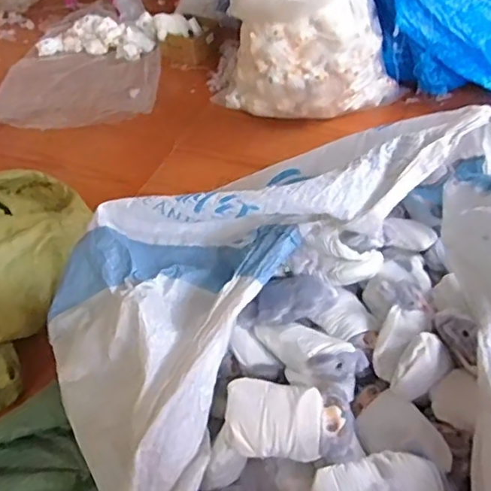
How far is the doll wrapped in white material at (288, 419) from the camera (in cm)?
82.8
